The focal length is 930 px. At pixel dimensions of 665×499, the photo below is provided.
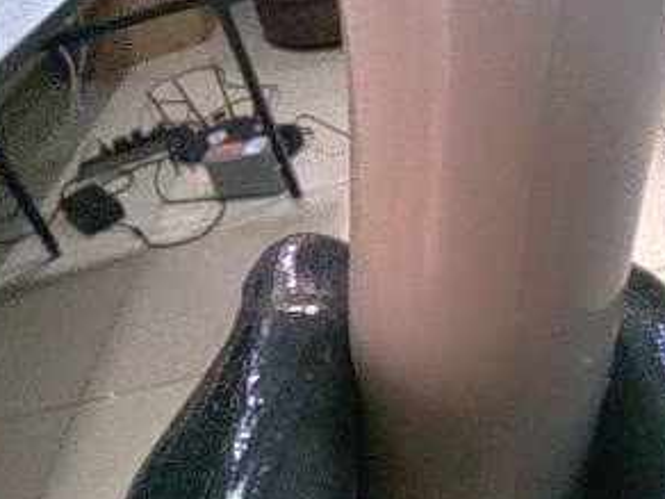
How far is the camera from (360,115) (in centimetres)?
6.0

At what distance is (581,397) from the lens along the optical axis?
0.068 metres

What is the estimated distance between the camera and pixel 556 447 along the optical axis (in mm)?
69

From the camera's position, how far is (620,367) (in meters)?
0.074

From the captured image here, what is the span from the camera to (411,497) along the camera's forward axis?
0.069m

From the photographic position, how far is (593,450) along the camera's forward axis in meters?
0.074

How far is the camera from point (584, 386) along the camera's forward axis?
6.7 cm

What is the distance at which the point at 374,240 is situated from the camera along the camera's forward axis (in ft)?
0.207

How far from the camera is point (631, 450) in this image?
7.0 cm

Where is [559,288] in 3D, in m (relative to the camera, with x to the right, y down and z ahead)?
(0.015, 0.003, 0.061)
